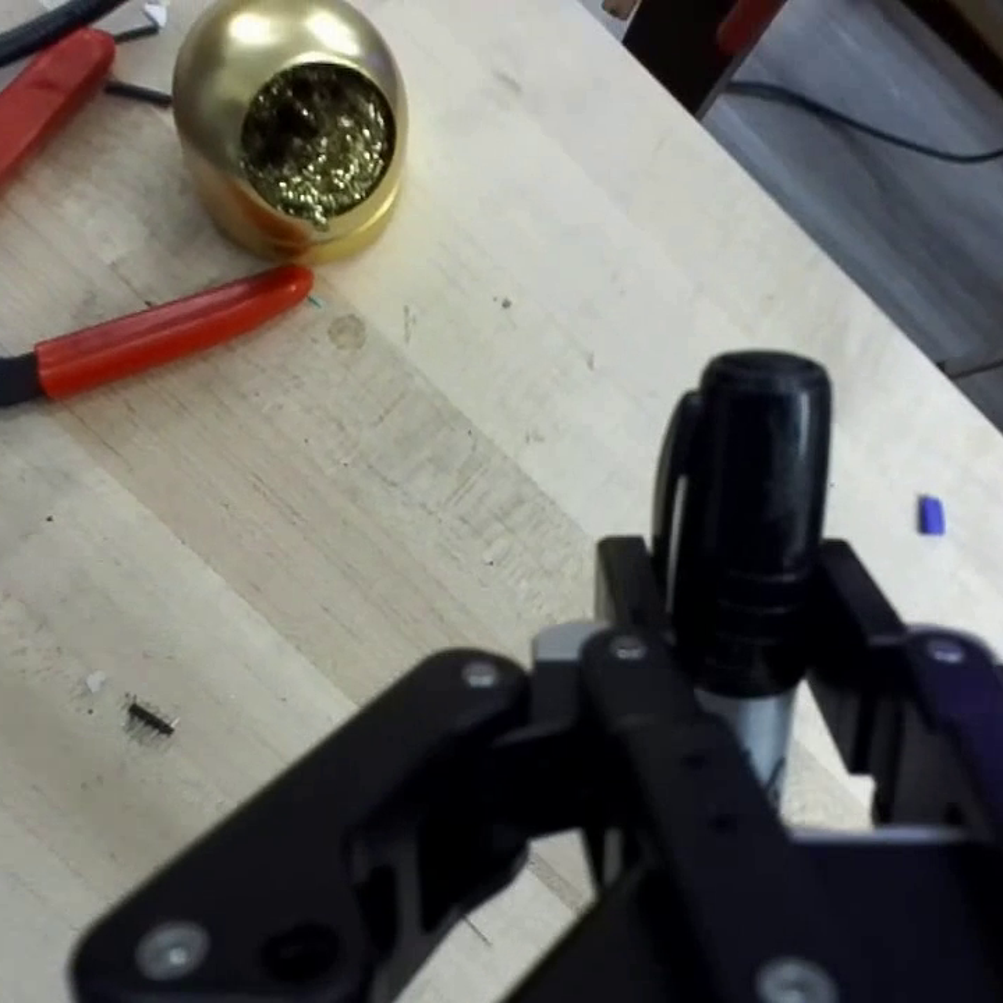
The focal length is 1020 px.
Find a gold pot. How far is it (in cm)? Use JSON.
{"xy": [287, 81], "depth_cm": 27.5}
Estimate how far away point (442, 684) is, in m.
0.118
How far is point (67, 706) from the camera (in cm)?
31.5
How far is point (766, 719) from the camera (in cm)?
15.8
